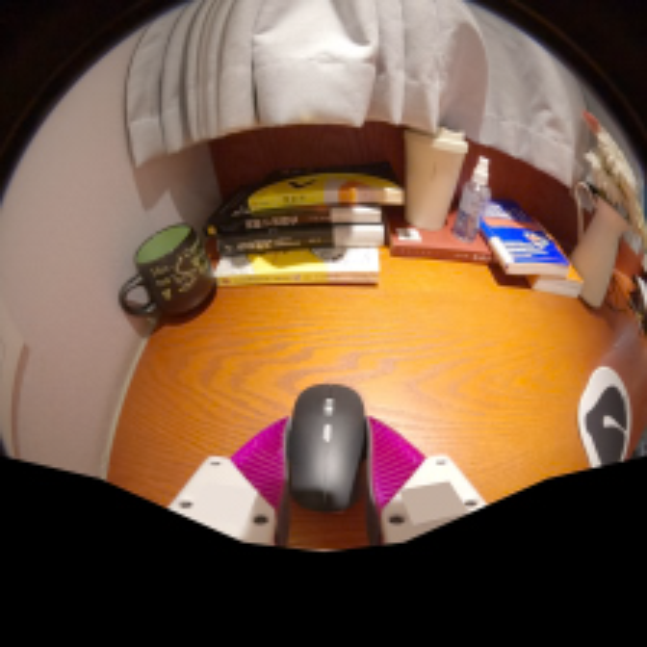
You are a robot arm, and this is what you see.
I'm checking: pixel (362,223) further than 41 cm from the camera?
No
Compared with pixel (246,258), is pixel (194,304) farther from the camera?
No
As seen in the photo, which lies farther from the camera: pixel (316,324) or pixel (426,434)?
pixel (316,324)
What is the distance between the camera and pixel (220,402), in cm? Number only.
21.9
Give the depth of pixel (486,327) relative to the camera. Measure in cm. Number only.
25.3
